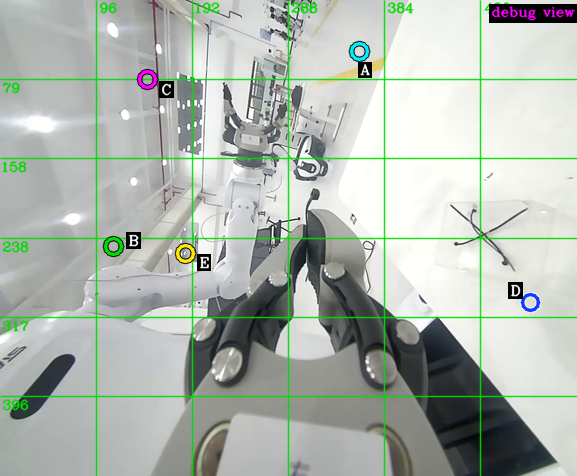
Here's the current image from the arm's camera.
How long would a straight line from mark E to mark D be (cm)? 685
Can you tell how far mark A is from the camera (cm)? 236
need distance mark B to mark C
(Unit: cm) 454
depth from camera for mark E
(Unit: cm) 588
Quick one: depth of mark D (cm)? 22
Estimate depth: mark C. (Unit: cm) 542
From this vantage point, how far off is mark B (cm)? 520
